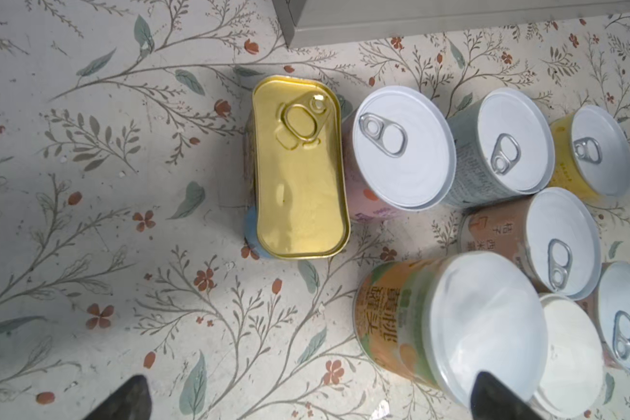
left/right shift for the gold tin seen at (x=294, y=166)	0.6 cm left.
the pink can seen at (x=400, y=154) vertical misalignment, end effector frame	2.5 cm up.
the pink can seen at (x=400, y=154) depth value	19.7 cm.
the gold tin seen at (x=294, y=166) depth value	18.6 cm.
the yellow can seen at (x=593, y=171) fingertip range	29.1 cm.
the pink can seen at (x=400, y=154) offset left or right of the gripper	5.7 cm right.
